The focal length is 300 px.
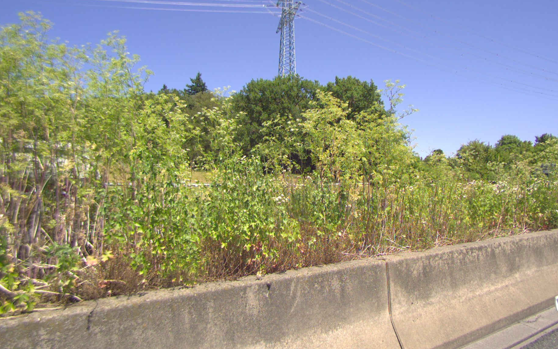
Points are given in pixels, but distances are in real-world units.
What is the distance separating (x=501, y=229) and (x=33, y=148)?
551 cm

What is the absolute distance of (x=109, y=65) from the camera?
7.63 feet

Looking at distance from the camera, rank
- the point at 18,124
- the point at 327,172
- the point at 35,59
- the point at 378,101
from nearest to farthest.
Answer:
1. the point at 18,124
2. the point at 35,59
3. the point at 327,172
4. the point at 378,101

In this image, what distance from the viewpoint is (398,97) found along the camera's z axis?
127 inches

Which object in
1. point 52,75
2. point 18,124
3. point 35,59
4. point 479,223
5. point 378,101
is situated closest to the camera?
point 18,124

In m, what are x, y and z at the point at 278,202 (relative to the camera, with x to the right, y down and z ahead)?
(0.00, 0.30, 3.34)

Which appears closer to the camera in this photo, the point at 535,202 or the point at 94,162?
the point at 94,162

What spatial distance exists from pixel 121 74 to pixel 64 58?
1.34ft

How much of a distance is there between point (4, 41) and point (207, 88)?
145cm

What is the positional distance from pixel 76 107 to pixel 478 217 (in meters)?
5.38

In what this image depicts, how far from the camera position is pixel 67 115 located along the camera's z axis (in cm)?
256

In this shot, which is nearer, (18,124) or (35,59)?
(18,124)

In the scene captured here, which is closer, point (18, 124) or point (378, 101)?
point (18, 124)

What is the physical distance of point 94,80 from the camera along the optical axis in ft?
6.86

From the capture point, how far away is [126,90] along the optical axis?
2.28 m

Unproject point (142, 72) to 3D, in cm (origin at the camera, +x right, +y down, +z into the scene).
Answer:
(-98, -71, 217)

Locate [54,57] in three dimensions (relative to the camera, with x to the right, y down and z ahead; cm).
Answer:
(-173, -86, 232)

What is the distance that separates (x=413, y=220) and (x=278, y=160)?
1.70 metres

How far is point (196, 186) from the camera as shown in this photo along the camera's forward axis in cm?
257

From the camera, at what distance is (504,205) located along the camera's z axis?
179 inches

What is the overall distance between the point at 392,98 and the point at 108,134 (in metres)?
2.92

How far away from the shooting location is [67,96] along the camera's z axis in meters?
2.41

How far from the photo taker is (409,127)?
3442 millimetres
